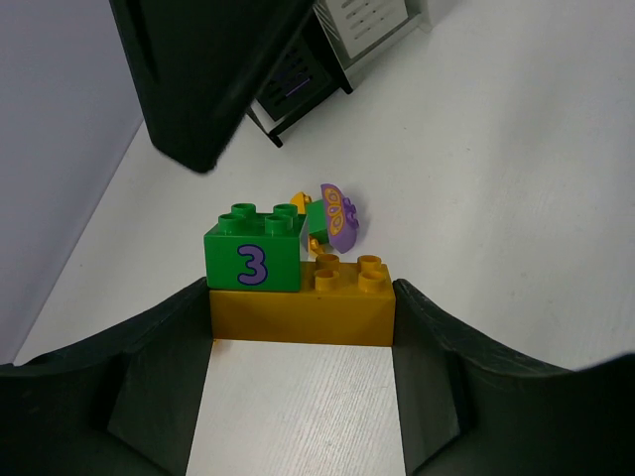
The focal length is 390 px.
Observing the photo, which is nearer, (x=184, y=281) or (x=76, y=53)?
(x=184, y=281)

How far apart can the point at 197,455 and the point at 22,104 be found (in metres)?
0.480

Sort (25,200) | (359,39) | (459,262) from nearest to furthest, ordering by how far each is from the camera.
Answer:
1. (459,262)
2. (359,39)
3. (25,200)

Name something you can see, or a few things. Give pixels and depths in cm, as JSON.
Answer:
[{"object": "green brick", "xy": [253, 256], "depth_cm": 12.4}, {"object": "long orange brick", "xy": [349, 302], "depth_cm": 12.7}]

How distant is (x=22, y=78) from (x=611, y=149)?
647 mm

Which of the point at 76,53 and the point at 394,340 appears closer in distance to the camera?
the point at 394,340

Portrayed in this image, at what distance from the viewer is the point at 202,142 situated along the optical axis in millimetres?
73

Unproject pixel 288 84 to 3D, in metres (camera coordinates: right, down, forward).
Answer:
(-0.027, -0.168, 0.406)

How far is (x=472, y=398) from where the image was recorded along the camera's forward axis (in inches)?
2.56

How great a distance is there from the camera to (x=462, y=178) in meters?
0.352

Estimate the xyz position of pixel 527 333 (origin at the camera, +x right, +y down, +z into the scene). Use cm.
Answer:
(16.2, 6.8, 29.2)

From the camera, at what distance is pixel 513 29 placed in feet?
1.248

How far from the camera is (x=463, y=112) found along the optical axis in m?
0.373

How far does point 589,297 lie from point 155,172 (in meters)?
0.512

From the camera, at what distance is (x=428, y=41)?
1.373 feet

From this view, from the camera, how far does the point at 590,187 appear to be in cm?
30.6

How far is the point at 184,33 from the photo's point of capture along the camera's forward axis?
67mm

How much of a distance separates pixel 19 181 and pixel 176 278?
268mm
